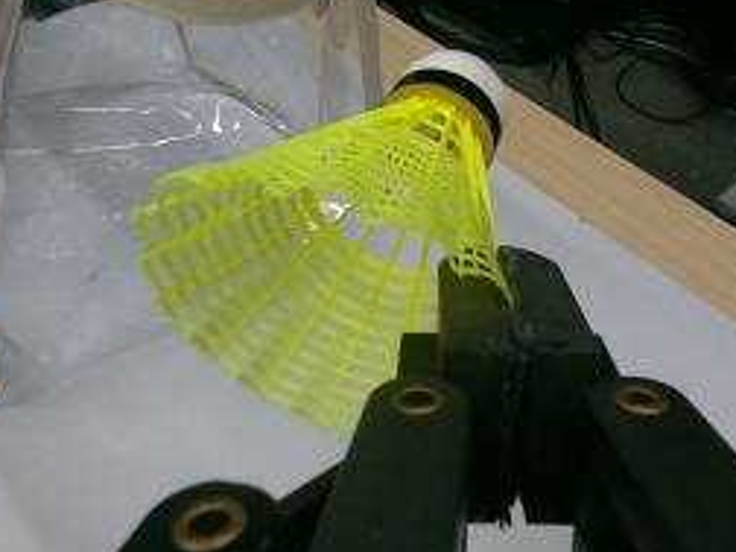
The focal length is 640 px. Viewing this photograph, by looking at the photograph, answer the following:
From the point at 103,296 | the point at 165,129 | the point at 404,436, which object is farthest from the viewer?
the point at 165,129

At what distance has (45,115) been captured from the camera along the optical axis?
1.341ft

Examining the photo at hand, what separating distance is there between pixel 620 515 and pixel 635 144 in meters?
1.539

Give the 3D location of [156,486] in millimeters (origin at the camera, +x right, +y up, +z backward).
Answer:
(-86, -87, -275)

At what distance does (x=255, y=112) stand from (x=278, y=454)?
0.779ft

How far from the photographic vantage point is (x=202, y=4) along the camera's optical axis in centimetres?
15.0

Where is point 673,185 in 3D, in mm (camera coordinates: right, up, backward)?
(683, 203, -1350)

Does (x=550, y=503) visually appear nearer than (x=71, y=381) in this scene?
Yes

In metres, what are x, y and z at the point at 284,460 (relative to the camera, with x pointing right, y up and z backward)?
(-0.035, -0.080, -0.282)

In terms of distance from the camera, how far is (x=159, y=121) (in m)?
0.422

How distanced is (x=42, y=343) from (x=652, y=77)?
66.22 inches

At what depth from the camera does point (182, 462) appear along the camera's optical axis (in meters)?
0.282

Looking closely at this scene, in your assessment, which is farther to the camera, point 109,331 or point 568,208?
point 568,208

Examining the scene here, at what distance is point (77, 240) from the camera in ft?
1.176

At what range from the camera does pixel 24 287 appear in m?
0.339

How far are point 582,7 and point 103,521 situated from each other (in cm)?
173.2

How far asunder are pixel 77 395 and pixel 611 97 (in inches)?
60.71

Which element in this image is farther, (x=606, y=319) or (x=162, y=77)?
(x=162, y=77)

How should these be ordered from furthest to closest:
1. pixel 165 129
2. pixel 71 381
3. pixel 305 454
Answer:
pixel 165 129 → pixel 71 381 → pixel 305 454

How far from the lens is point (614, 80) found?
5.243 feet

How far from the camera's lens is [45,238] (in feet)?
1.175

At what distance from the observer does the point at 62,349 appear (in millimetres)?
318

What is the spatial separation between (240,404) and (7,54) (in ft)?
0.541
